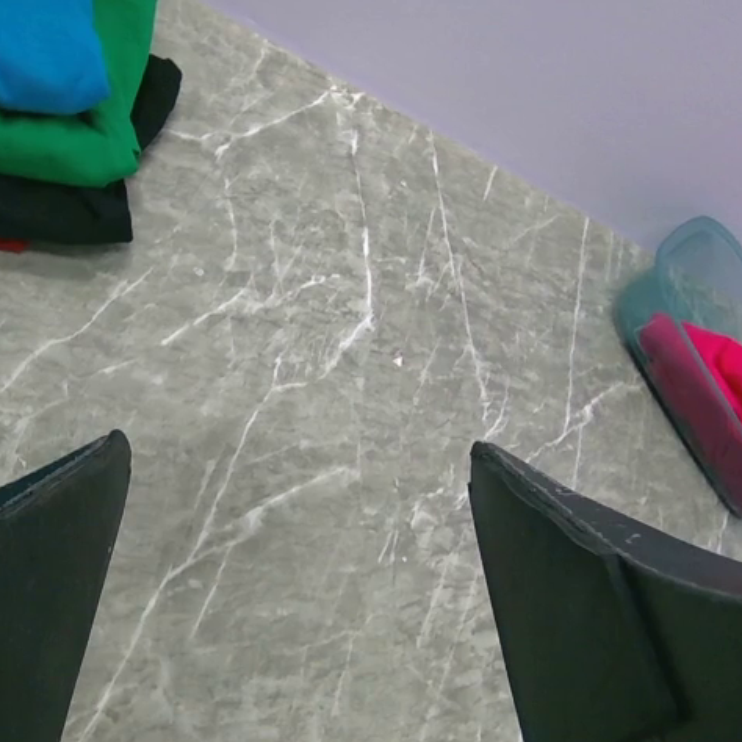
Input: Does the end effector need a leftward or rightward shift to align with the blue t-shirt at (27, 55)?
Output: From the hand's current position, the blue t-shirt at (27, 55) is to the left.
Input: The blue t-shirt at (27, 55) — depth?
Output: The blue t-shirt at (27, 55) sits 30.5 cm from the camera.
